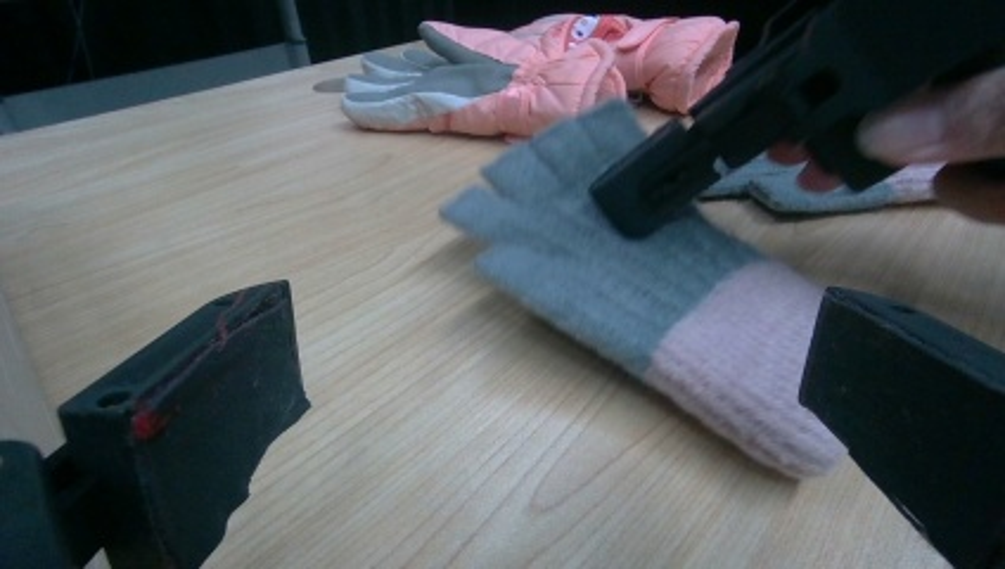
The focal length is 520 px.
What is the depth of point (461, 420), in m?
0.159
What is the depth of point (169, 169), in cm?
32.0
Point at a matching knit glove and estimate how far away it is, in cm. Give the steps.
Pixel: (695, 314)
Edges: (511, 149), (838, 456)
Span in pixels = √((838 - 511)² + (456 - 149)²) = 449 px
Actual span ≈ 15.8 cm
Depth = focal length × actual span / span in pixels = 520 × 15.8 / 449 = 18.3 cm
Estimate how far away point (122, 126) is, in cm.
38.7
